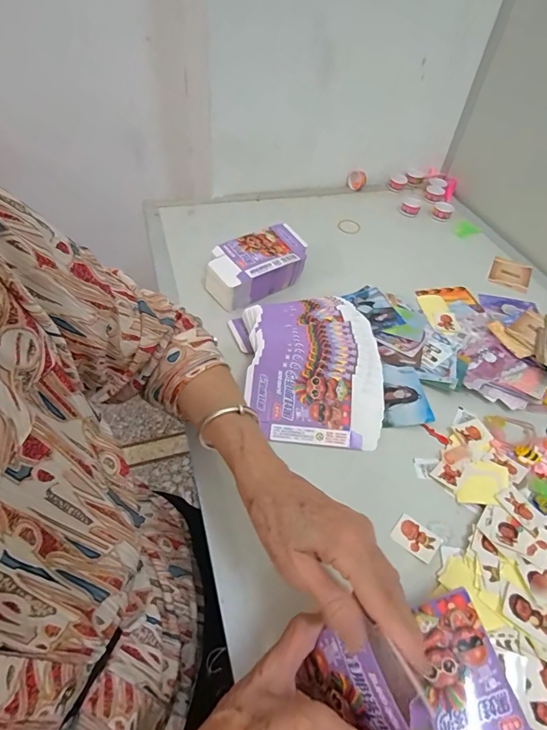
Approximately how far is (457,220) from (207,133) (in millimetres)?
528

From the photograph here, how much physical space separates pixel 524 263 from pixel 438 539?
1.850 ft

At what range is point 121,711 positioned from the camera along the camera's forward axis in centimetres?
30.7

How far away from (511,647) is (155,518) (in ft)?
1.10

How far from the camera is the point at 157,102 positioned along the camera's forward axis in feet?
2.67

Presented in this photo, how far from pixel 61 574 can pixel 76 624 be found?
0.04 metres

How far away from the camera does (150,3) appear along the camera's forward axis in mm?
711

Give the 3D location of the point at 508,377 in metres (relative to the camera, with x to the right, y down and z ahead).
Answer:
(0.292, 0.015, 0.512)

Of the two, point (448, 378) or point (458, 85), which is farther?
point (458, 85)

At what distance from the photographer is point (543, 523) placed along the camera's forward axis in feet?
1.30

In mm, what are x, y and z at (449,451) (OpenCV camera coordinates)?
(191, 94, 448)

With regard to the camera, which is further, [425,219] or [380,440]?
[425,219]

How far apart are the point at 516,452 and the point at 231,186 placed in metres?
0.74

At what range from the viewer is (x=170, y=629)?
1.173ft

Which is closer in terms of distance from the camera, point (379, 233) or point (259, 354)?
point (259, 354)

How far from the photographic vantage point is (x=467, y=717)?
0.29 metres

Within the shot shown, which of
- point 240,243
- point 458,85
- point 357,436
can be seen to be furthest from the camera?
point 458,85

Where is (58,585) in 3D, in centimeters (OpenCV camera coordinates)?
(-12.3, 12.6, 23.6)

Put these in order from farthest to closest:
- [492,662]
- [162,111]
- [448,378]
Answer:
[162,111] → [448,378] → [492,662]

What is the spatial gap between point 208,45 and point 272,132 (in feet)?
0.59

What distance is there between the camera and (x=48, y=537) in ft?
0.77

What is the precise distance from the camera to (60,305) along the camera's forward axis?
9.81 inches

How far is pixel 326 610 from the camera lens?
0.25 metres
